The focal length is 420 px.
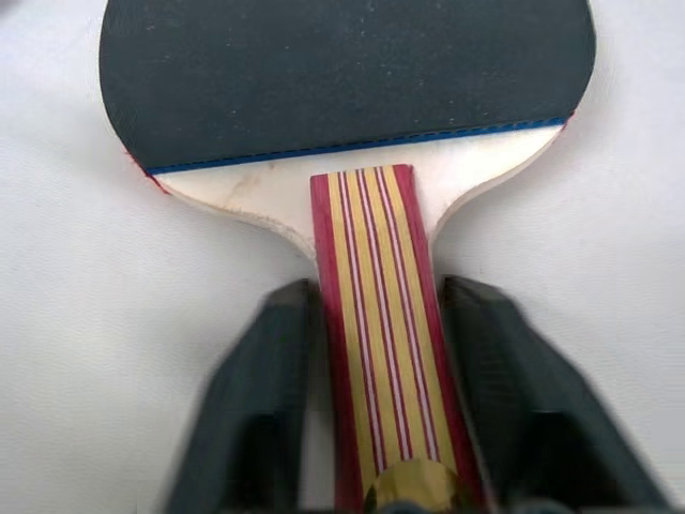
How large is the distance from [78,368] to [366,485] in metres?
0.075

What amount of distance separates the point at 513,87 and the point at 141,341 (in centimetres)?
11.4

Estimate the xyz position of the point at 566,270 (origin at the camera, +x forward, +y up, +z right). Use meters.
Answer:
(0.109, -0.003, 0.059)

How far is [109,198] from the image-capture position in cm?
12.1

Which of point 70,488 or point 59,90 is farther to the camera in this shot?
point 59,90

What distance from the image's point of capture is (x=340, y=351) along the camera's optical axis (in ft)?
0.269

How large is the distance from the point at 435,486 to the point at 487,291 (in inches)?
1.42

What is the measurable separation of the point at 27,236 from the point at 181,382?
0.206 feet

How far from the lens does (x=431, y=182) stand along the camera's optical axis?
102 millimetres

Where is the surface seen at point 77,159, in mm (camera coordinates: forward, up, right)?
(126, 30, -79)

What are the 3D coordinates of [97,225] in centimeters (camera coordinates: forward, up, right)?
(11.8, 0.9, -6.7)

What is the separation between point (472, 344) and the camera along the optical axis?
0.251 ft

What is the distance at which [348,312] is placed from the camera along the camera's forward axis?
0.277 ft

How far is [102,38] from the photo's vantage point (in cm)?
11.8

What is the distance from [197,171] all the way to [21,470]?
78 mm

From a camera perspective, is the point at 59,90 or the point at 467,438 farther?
the point at 59,90

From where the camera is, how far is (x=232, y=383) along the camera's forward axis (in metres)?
0.064

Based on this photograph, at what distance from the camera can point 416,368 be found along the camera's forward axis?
0.079 m

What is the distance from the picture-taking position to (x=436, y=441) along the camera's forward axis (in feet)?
0.238

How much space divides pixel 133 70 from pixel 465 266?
0.342 ft
